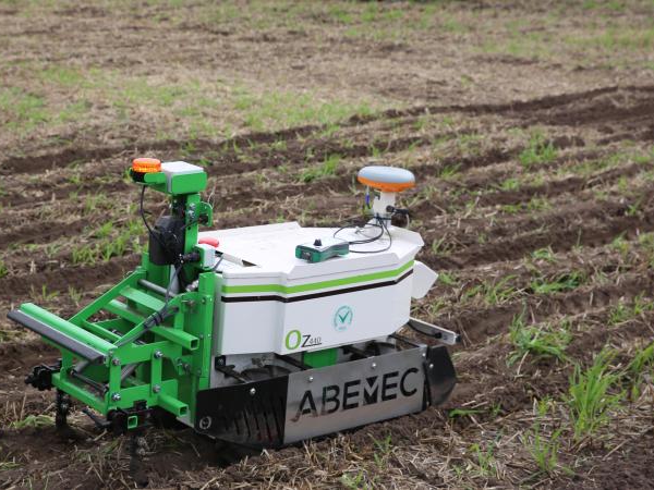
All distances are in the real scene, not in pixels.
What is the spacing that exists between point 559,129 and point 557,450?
271 inches

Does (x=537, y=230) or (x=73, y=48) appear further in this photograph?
(x=73, y=48)

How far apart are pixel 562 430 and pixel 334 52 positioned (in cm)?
1074

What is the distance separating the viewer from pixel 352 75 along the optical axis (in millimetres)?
14298

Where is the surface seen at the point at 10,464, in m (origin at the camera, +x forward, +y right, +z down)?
(5.19, -1.43, 0.99)

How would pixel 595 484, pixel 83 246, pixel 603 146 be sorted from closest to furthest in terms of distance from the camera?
pixel 595 484 → pixel 83 246 → pixel 603 146

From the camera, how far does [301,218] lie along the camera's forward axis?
8.86 meters

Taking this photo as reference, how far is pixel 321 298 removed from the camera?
5344mm

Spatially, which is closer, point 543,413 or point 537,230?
point 543,413

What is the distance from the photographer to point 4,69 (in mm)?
13210

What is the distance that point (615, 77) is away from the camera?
14865mm

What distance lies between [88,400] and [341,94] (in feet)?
28.3

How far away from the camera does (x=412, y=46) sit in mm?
16574

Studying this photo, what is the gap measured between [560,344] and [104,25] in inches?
448

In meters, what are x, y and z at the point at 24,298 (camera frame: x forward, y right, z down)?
(7.10, -1.87, 0.33)

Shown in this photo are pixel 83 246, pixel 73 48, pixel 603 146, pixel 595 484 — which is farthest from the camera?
pixel 73 48

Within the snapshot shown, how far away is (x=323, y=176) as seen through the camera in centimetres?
992

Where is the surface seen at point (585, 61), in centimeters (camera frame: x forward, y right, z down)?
(1590, 355, -252)

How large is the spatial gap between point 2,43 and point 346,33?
205 inches

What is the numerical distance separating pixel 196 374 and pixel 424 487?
3.77 feet

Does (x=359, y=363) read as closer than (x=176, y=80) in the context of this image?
Yes

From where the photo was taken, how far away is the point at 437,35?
17.6 metres

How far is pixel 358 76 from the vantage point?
14237mm
